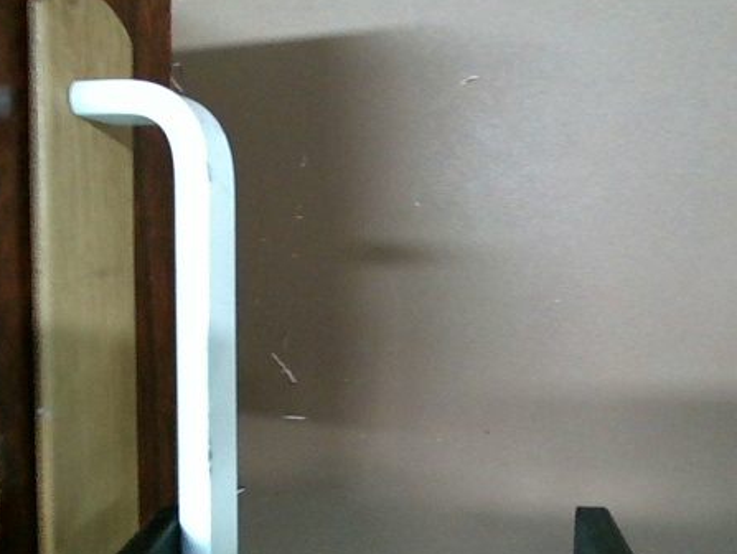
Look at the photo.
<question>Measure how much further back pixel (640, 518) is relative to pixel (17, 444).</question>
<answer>Approximately 0.108 m.</answer>
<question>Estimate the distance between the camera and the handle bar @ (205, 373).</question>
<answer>Approximately 0.130 m.</answer>
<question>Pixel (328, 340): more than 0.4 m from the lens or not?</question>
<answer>No.</answer>
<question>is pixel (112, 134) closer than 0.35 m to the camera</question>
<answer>Yes.</answer>
